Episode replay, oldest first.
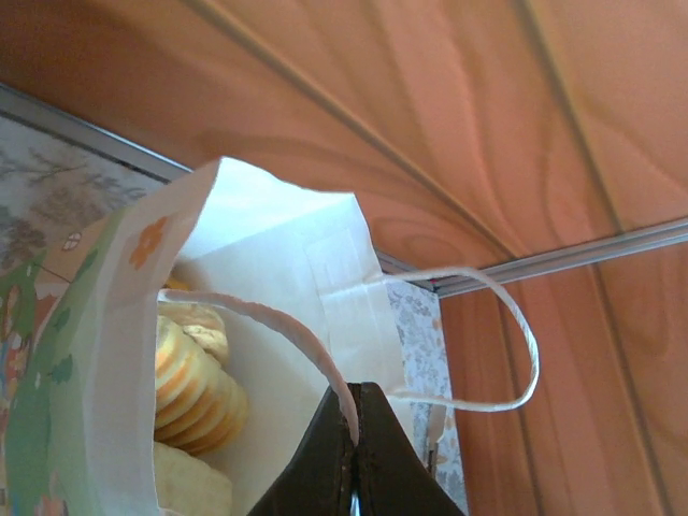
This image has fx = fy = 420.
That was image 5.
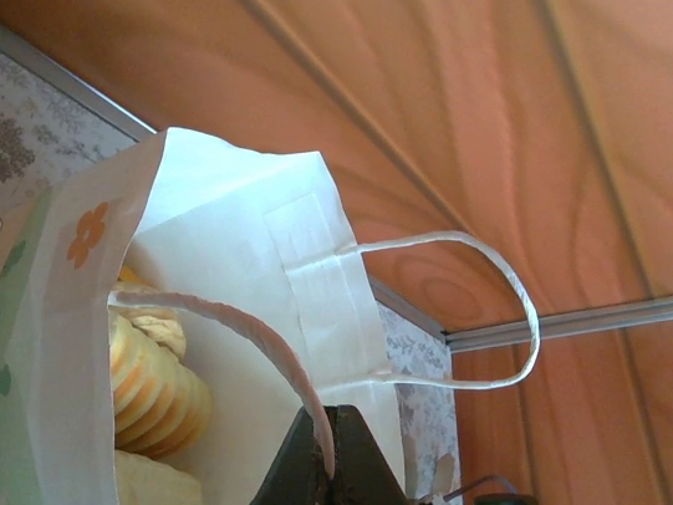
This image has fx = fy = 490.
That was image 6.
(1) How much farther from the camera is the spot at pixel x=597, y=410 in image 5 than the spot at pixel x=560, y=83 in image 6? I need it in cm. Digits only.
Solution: 28.4
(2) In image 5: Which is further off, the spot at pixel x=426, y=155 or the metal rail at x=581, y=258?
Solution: metal rail at x=581, y=258
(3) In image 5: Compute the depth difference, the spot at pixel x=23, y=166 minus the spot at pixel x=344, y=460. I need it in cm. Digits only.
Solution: 29.9
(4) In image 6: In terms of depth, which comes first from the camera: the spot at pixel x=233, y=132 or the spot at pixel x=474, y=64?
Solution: spot at pixel x=474, y=64
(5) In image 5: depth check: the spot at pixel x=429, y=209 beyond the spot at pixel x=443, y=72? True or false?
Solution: true
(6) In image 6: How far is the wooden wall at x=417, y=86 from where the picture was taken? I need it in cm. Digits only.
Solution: 50.0
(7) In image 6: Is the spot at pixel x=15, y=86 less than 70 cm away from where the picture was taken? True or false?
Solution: true
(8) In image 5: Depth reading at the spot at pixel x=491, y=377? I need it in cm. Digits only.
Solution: 90.9
